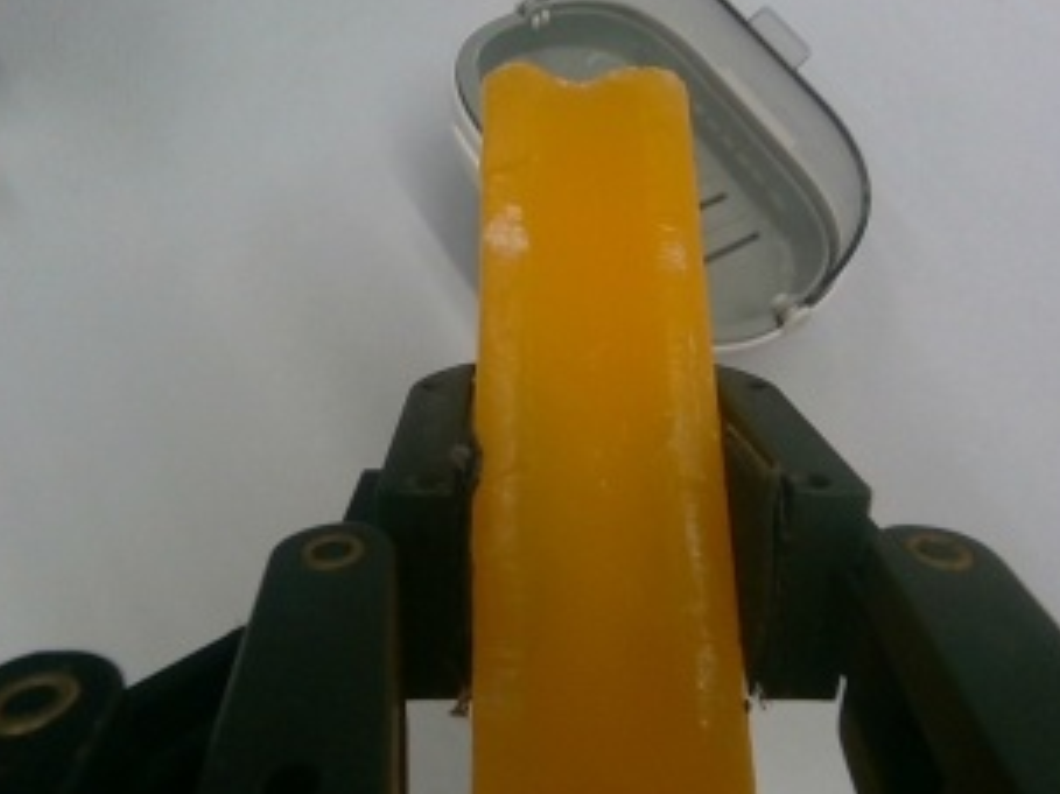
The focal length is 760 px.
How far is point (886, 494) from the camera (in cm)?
23.2
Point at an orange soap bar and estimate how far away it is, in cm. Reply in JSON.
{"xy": [599, 452], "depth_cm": 8.5}
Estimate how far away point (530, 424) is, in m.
0.086
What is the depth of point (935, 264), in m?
0.257
